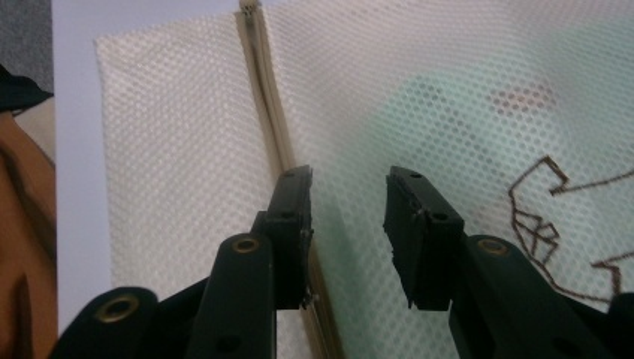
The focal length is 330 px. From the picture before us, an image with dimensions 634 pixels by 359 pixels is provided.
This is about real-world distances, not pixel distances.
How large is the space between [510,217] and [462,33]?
0.10 meters

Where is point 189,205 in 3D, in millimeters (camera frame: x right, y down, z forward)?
(-58, 12, 148)

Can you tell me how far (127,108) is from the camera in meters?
0.16

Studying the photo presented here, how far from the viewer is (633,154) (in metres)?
0.14

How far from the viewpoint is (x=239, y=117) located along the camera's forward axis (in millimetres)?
161

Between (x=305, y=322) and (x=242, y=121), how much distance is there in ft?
0.32

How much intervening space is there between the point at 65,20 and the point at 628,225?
294 millimetres

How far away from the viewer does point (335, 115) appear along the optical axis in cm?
16.2

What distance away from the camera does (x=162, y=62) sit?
17.0cm

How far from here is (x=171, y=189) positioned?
14.9 centimetres

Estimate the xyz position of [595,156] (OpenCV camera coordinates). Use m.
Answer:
(0.124, -0.010, 0.144)

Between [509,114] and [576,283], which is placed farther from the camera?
[509,114]

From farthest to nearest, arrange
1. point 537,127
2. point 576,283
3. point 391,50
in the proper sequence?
point 391,50 → point 537,127 → point 576,283

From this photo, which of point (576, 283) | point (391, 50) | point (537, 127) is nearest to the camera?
point (576, 283)

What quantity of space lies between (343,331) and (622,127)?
15.6cm

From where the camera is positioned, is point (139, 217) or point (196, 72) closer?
point (139, 217)

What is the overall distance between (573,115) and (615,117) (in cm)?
1.9

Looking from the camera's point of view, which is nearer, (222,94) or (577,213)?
(577,213)

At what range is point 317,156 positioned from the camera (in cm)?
15.3

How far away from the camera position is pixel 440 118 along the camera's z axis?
15.9 cm

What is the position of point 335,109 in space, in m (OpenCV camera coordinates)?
(0.010, -0.035, 0.164)

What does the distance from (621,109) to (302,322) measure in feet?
0.58

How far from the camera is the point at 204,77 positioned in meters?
0.17
